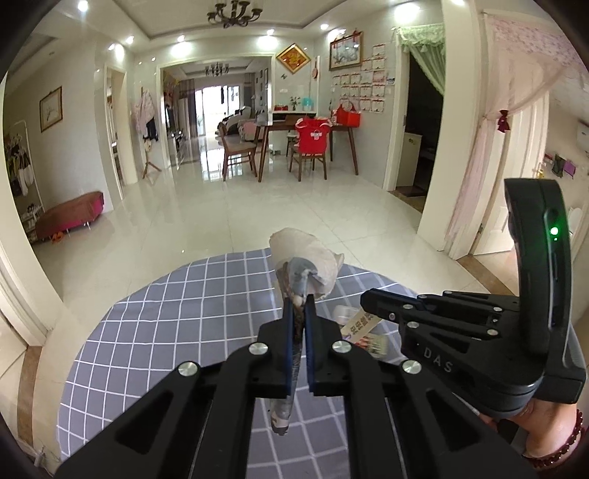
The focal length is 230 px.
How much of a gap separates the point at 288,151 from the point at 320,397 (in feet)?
12.67

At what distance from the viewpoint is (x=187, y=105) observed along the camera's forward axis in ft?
12.72

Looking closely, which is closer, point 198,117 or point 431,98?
point 431,98

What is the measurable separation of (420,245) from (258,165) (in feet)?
7.47

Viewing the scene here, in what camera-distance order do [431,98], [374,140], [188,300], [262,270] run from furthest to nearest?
[374,140]
[431,98]
[262,270]
[188,300]

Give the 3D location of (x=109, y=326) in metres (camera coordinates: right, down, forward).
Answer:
(-0.280, 0.119, 0.239)

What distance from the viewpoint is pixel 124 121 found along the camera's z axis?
2.41 metres

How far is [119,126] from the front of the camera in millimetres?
2404

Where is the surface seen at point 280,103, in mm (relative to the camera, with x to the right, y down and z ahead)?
(-299, -2744, 3708)

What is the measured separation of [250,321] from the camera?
0.28 m

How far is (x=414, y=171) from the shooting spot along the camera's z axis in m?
2.67

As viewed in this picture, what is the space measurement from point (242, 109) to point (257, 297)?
492.8cm

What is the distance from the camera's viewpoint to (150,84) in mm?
2524

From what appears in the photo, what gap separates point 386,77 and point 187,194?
281.2 centimetres

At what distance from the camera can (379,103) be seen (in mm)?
2262

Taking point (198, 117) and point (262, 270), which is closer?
point (262, 270)

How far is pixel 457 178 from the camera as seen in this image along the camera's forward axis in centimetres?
126.8
